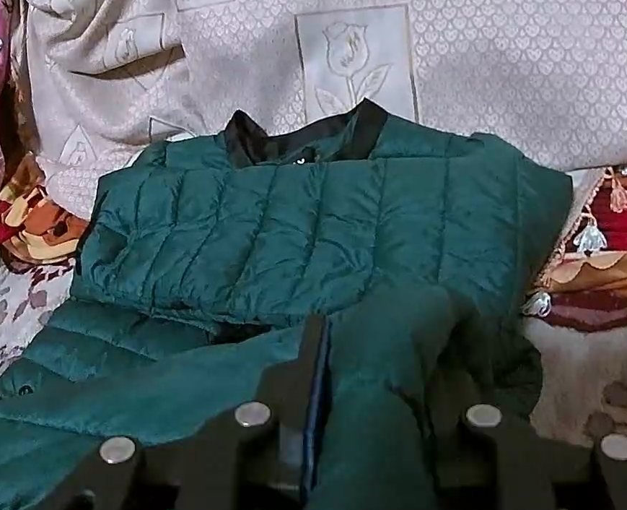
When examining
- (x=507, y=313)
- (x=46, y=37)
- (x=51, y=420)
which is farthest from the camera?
(x=46, y=37)

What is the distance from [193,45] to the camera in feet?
1.48

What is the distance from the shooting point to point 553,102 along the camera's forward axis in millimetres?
321

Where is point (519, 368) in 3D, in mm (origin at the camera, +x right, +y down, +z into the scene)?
(124, 72, 243)

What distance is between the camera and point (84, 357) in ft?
1.14

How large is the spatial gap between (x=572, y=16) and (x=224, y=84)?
1.185 feet

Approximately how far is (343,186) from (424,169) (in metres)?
0.07

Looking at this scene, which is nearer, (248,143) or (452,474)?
(452,474)

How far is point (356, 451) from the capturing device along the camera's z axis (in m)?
0.08

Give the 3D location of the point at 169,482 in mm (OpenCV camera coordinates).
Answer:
(-27, 41, 69)

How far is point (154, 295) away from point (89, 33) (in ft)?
1.40

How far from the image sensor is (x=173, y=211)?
1.306 ft

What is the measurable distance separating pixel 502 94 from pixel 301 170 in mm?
194

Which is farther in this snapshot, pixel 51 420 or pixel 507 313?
pixel 507 313

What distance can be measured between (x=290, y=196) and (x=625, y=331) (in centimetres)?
28.7

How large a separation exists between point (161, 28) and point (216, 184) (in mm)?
261

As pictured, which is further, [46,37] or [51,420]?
[46,37]

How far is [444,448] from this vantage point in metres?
0.07

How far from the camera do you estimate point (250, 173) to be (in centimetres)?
38.8

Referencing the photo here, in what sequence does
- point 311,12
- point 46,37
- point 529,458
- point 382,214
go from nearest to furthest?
point 529,458 → point 382,214 → point 311,12 → point 46,37

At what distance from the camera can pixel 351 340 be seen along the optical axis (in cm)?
10.7

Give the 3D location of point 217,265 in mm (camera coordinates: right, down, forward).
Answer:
(-73, 9, 333)

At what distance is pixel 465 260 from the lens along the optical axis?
0.912 ft
